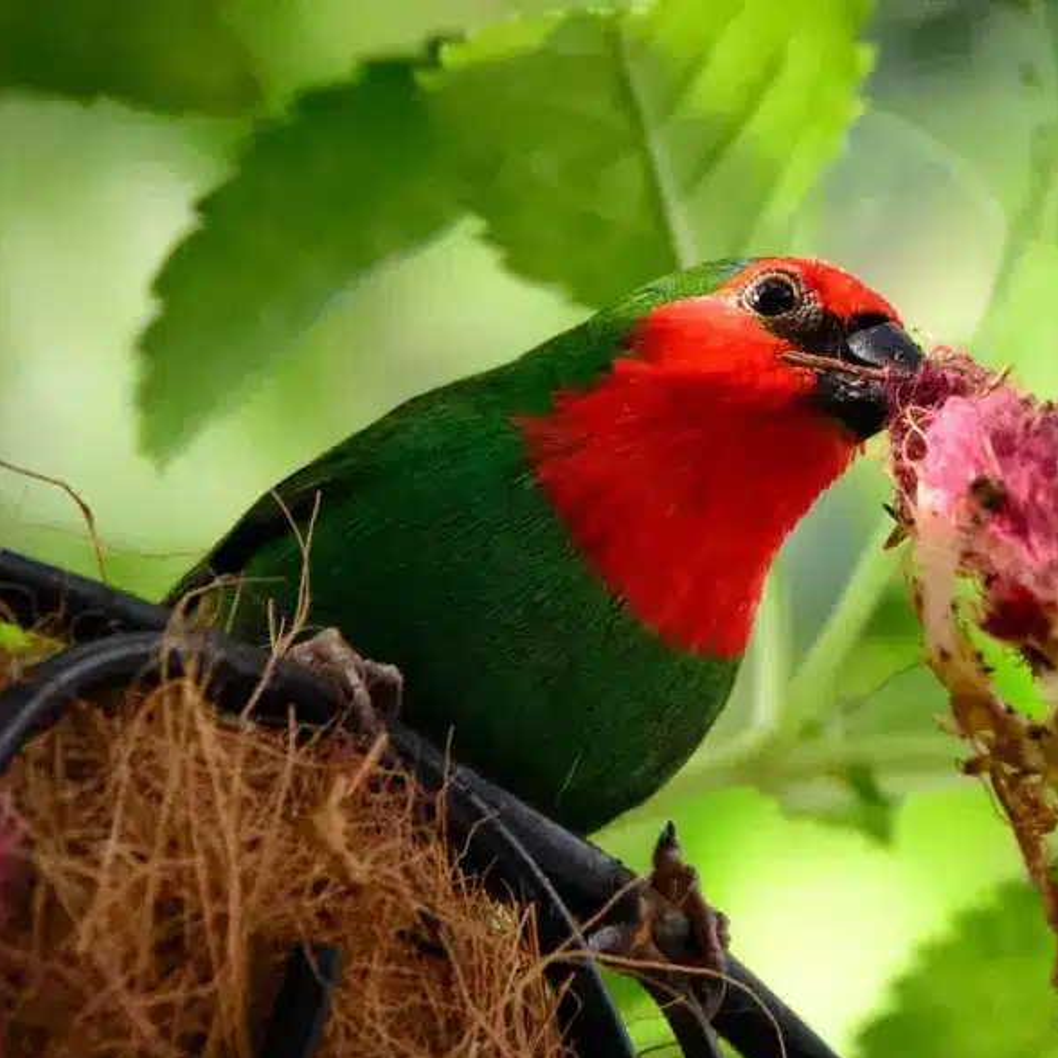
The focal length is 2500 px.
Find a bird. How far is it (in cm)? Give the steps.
Position in the image: (576, 528)
Endpoints: (333, 677), (904, 328)
Span in pixels = √((904 - 333)² + (677 - 328)²) = 669 px
True span ≈ 7.3 cm
Depth = focal length · true span / span in pixels = 2500 · 7.3 / 669 = 27.3 cm
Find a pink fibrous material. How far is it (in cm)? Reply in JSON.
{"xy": [1022, 531], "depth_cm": 19.7}
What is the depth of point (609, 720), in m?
0.268
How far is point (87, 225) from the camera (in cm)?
34.2
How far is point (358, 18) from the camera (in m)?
0.355
